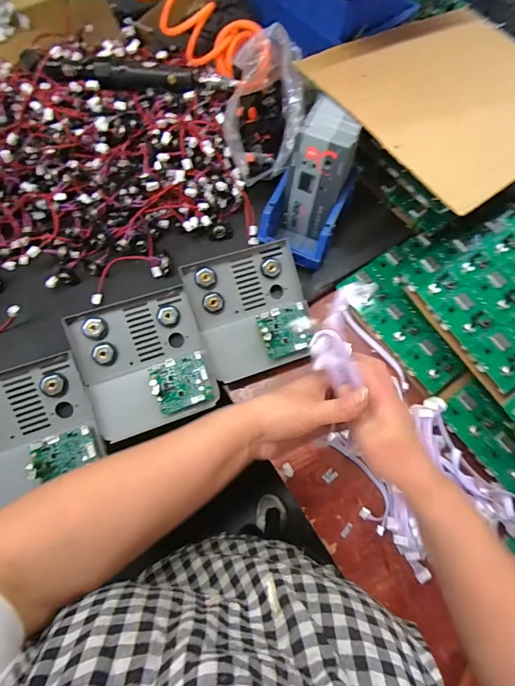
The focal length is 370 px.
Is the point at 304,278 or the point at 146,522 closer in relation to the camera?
the point at 146,522

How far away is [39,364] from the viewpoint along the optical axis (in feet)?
1.602

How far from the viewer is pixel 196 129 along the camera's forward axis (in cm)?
55.6

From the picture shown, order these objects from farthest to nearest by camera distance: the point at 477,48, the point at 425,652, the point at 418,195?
the point at 477,48
the point at 418,195
the point at 425,652

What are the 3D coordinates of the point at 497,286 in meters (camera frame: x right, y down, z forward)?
(0.341, -0.081, 0.490)

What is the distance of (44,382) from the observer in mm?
478

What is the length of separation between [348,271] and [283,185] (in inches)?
6.38

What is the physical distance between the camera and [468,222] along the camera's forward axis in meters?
0.570

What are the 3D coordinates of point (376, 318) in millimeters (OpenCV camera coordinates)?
(180, -37, 537)

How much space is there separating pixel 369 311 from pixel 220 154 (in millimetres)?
335

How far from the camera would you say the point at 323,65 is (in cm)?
51.5

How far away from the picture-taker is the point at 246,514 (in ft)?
3.631

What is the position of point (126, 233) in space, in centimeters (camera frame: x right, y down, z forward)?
(-19.1, -16.4, 56.1)

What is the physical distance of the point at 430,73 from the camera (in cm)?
54.4

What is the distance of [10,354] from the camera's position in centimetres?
53.6

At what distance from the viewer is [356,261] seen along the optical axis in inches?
22.58

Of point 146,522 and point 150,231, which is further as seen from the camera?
point 150,231

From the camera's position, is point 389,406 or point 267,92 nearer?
point 389,406

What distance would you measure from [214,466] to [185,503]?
0.111 feet

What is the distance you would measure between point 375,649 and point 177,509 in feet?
0.510

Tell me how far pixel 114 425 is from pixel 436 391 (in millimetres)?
431

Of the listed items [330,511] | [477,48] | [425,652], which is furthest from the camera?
[477,48]

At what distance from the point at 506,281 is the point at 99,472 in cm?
54.7
